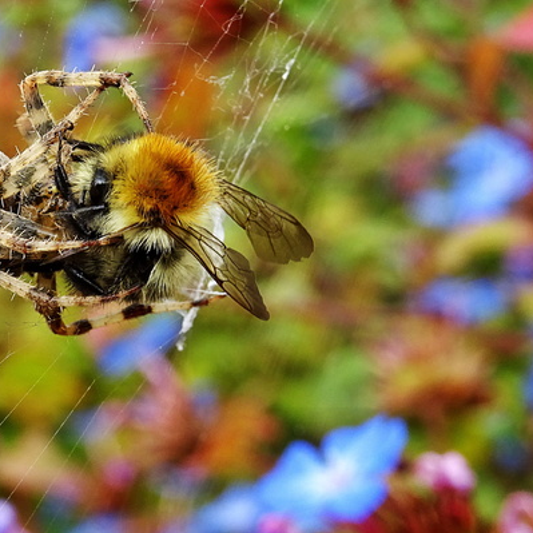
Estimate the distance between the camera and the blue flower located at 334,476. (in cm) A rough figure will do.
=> 15 cm.
